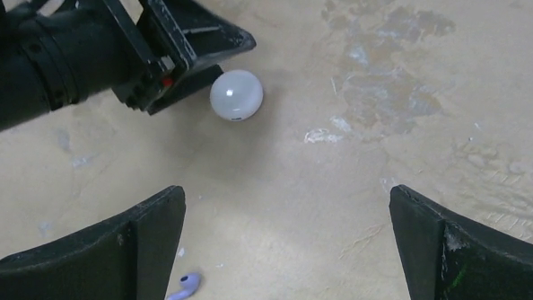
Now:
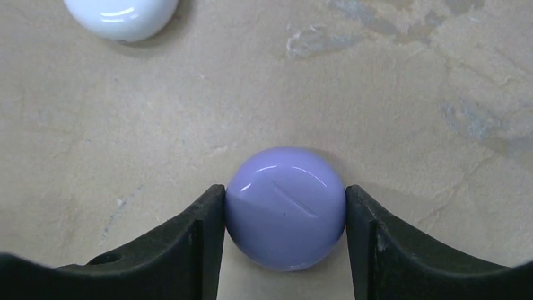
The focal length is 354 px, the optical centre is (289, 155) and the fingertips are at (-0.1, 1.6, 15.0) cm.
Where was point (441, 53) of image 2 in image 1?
[385, 152]
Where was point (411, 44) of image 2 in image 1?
[369, 145]
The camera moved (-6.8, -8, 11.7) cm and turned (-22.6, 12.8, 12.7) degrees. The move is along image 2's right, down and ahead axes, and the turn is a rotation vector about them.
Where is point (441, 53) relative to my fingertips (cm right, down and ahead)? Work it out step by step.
Match in image 1: (385, 152)
Lens distortion: small
Corrected for the turn = (385, 152) rotated by (22.6, -12.8, -12.7) degrees = (289, -7)
Shift in x = 289 − 441 = -152 px
Pixels from centre = 289 − 289 = 0 px
Depth = (focal length × move right − pixels from centre × move ahead) ÷ shift = (354 × (-6.8) − 0 × 11.7) ÷ (-152) = (-2407.2 − 0) ÷ (-152) = -2407.2 ÷ (-152) = 15.8 cm
Right of the camera = (x − centre x) × depth ÷ focal length = (441 − 289) × 15.8 ÷ 354 = 6.8 cm
Down from the camera = (y − centre y) × depth ÷ focal length = (53 − 155) × 15.8 ÷ 354 = -4.6 cm
Offset = (right, down, depth) − fingertips = (6.8, -4.6, 15.8) − (-0.1, 1.6, 15.0) = (6.9, -6.2, 0.8) cm
Between the fingers? no
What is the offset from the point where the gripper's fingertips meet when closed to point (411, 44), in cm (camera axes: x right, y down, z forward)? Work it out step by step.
Match in image 1: (369, 145)
Lens distortion: small
Corrected for the turn = (369, 145) rotated by (22.6, -12.8, -12.7) degrees = (271, -12)
Shift in x = 271 − 411 = -140 px
Pixels from centre = 271 − 289 = -18 px
Depth = (focal length × move right − pixels from centre × move ahead) ÷ shift = (354 × (-6.8) − (-18) × 11.7) ÷ (-140) = (-2407.2 − (-210.6)) ÷ (-140) = -2196.6 ÷ (-140) = 15.7 cm
Right of the camera = (x − centre x) × depth ÷ focal length = (411 − 289) × 15.7 ÷ 354 = 5.4 cm
Down from the camera = (y − centre y) × depth ÷ focal length = (44 − 155) × 15.7 ÷ 354 = -4.9 cm
Offset = (right, down, depth) − fingertips = (5.4, -4.9, 15.7) − (-0.1, 1.6, 15.0) = (5.5, -6.5, 0.7) cm
Between the fingers? no
